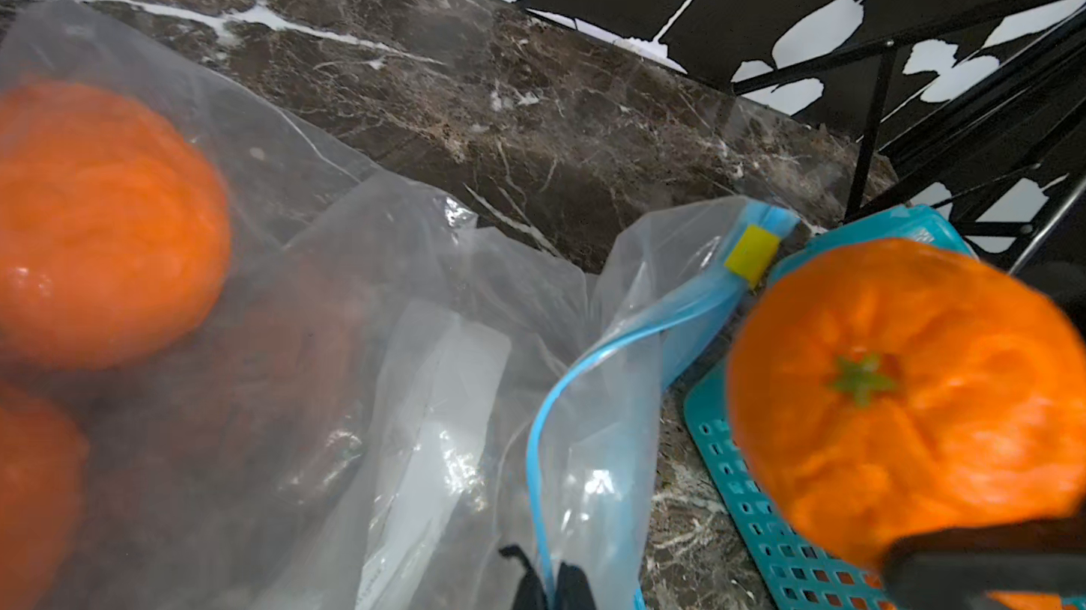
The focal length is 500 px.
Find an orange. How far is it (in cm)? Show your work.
Pixel: (58, 218)
Edges: (10, 353), (111, 92)
Size in the image = √((111 − 10)² + (353 − 92)²) = 280 px
Physical size ≈ 7.6 cm
Depth = focal length × physical size / size in the image = 500 × 7.6 / 280 = 13.6 cm
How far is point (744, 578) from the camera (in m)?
0.273
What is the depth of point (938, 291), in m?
0.103
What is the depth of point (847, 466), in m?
0.100
